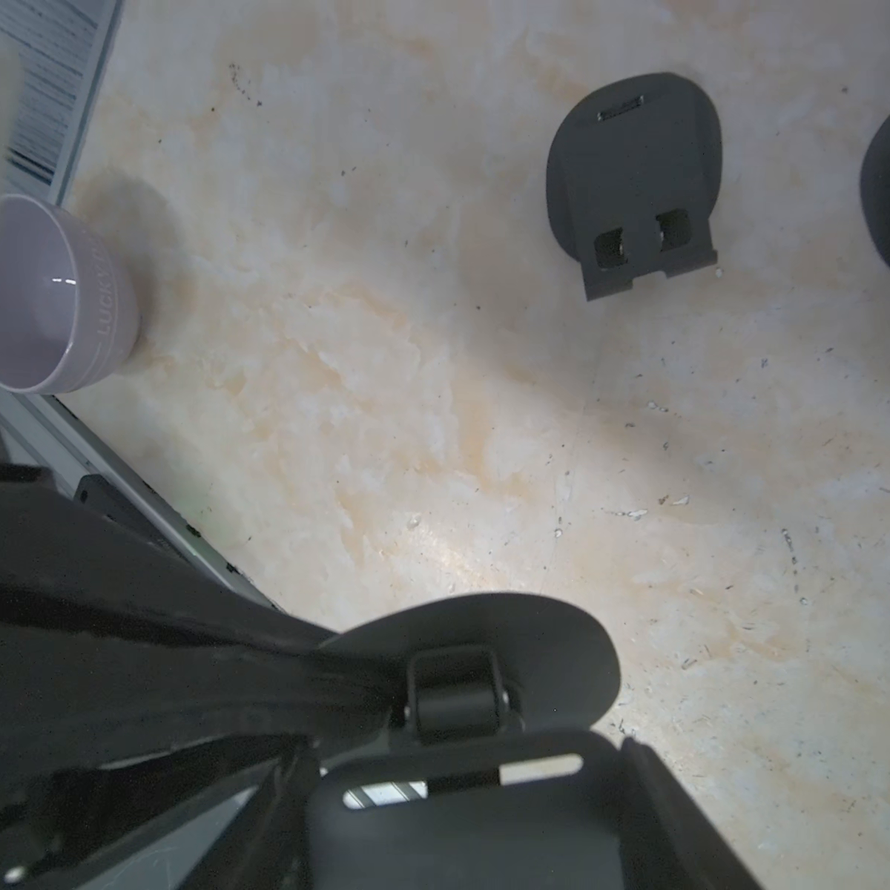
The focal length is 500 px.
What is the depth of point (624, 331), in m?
0.255
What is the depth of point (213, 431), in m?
0.357
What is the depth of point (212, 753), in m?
0.101
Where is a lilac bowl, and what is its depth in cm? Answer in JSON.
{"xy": [46, 300], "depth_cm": 35.5}
